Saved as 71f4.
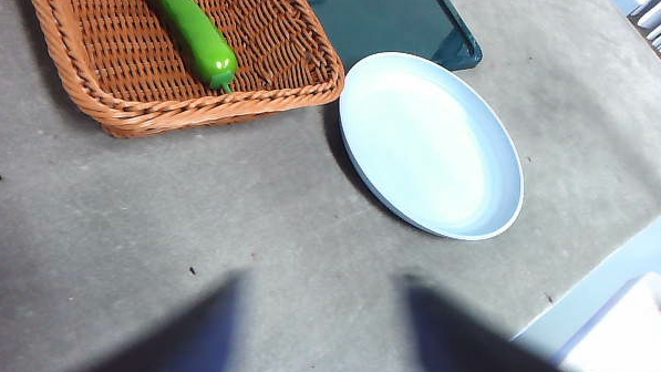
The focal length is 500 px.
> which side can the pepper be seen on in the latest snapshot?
left
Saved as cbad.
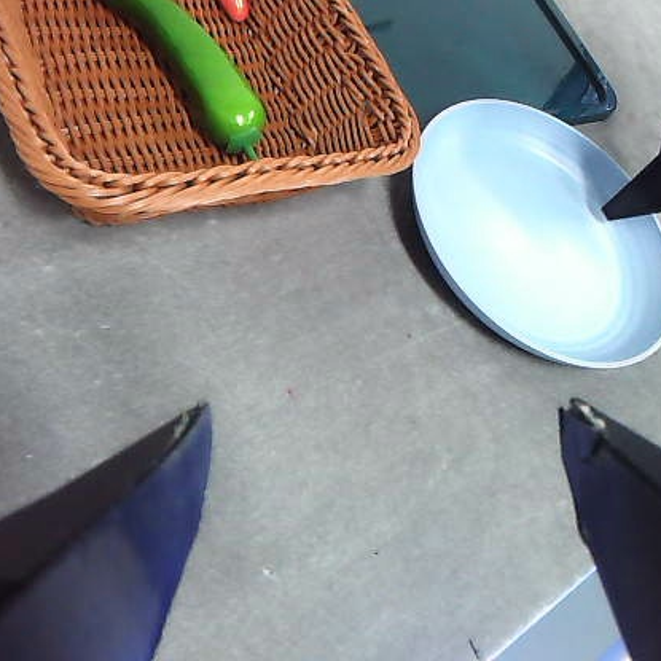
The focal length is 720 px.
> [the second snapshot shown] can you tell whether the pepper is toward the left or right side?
left
